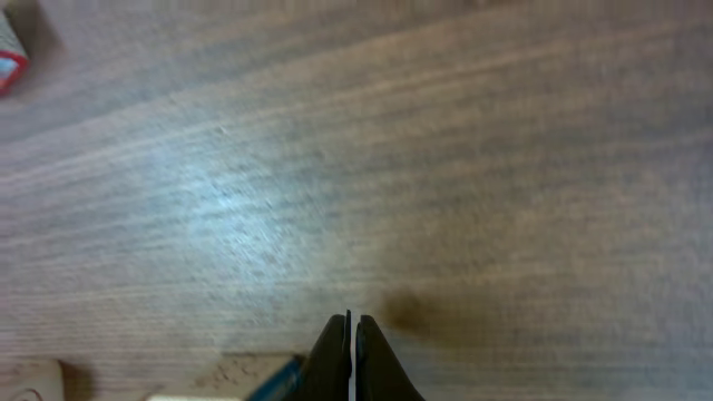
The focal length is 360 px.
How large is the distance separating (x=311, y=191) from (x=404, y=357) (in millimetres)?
56

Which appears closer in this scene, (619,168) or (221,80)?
(619,168)

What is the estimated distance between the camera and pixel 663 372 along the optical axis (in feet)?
0.280

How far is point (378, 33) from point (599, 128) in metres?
0.064

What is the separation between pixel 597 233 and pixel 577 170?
1.6cm

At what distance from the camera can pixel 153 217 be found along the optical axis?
5.17 inches

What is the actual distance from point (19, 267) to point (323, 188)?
0.144m

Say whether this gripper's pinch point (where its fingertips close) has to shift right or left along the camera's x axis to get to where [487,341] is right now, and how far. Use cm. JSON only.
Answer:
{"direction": "right", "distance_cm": 3.7}

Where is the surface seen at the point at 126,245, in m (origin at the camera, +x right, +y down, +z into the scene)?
(-0.085, 0.017, 0.135)

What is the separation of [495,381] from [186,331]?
0.335 feet

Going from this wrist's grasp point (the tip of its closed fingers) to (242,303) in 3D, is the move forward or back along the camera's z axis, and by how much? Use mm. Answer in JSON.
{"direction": "forward", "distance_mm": 25}

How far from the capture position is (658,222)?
8.5 centimetres

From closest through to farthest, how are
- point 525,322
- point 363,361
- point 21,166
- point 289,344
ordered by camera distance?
1. point 363,361
2. point 525,322
3. point 289,344
4. point 21,166

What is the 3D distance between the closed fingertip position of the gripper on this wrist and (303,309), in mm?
24

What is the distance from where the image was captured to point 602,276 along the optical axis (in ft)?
0.292

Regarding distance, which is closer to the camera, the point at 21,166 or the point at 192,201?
the point at 192,201

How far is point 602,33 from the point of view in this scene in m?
0.088

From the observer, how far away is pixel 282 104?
0.115 m

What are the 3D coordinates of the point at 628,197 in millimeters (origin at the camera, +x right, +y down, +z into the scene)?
(67, 0, 87)

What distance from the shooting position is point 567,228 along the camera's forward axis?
9.1 cm

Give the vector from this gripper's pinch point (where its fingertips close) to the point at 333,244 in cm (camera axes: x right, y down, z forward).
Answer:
(-0.6, -2.1, 1.5)

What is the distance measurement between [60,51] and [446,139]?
6.17 inches

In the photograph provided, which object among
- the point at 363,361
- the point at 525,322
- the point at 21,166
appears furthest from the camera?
the point at 21,166

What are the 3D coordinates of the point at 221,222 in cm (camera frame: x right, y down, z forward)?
(-4.5, 0.8, 12.2)

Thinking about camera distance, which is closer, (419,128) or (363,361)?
(363,361)

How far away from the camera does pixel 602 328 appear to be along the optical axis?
0.292 ft

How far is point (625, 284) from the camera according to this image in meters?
0.087
